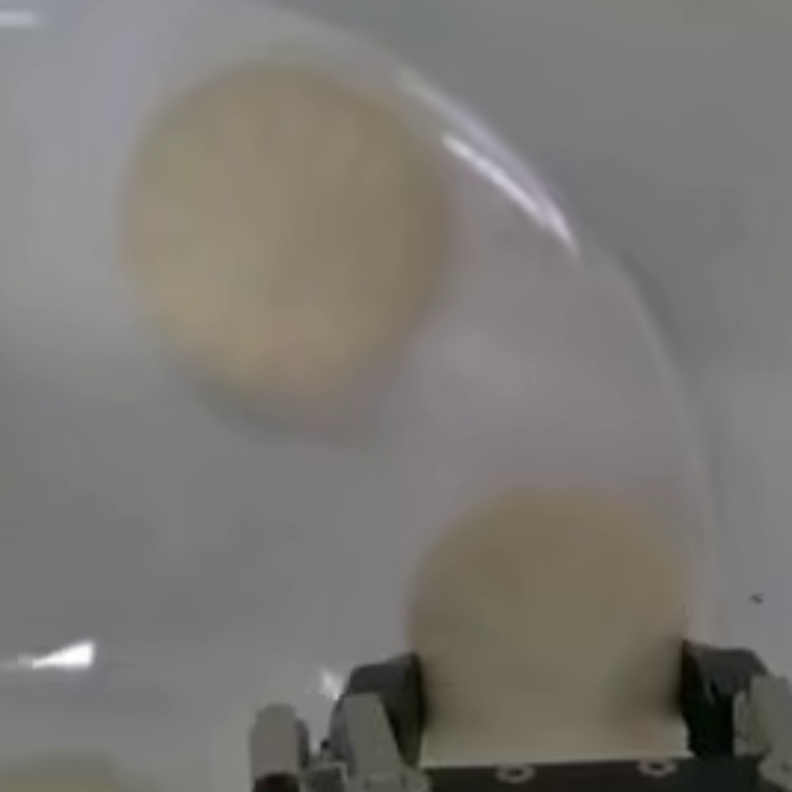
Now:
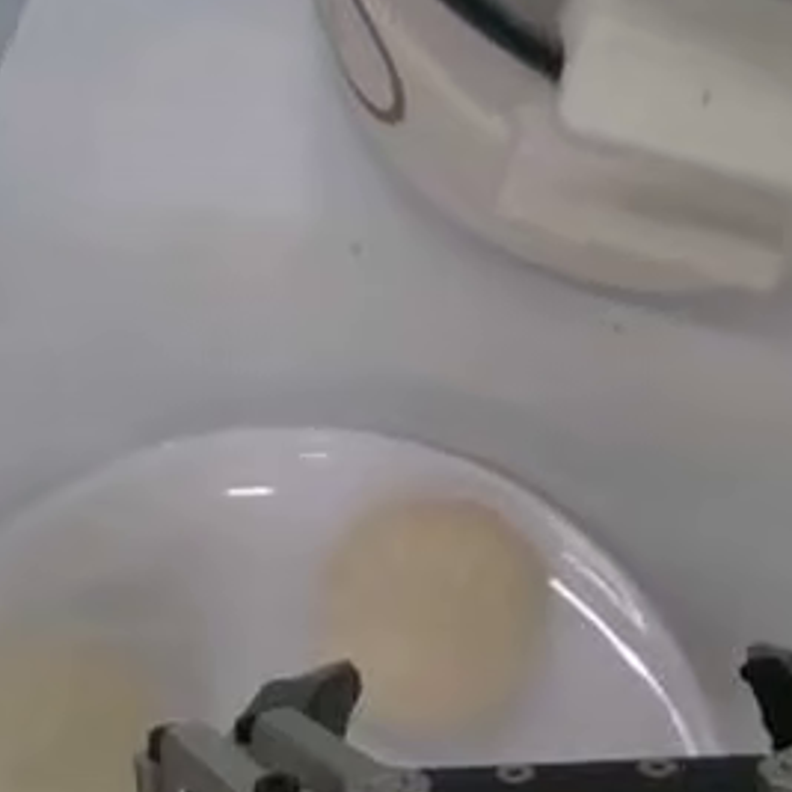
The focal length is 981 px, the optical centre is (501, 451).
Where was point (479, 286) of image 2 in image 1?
out of view
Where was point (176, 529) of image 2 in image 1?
out of view
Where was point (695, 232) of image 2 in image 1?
out of view
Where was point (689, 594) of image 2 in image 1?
[625, 219]
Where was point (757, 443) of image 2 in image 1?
[697, 29]
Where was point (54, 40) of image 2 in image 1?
out of view
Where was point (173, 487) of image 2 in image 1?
out of view
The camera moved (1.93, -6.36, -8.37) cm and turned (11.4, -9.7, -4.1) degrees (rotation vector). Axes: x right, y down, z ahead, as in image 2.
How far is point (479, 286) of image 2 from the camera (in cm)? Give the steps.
In image 1: out of view, so can't triangulate
Estimated depth ≈ 39.9 cm
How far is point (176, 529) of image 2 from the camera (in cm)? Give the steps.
In image 1: out of view, so can't triangulate
Estimated depth ≈ 34.5 cm
